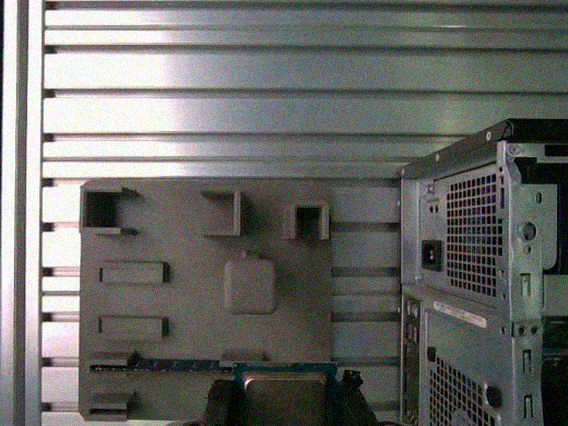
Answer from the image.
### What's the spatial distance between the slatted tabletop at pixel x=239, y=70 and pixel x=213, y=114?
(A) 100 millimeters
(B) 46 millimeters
B

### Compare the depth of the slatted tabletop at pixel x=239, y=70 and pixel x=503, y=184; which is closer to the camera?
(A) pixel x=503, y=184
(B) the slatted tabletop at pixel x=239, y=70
A

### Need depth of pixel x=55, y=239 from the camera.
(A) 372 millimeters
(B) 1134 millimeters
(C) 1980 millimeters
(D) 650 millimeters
A

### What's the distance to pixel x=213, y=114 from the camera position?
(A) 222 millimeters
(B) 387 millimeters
B

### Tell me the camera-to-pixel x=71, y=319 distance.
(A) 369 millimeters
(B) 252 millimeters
A

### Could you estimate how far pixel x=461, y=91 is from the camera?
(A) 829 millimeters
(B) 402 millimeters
B

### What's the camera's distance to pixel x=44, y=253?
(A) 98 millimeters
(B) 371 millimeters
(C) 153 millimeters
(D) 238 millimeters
B

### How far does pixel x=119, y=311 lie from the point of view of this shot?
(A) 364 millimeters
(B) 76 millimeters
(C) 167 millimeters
A

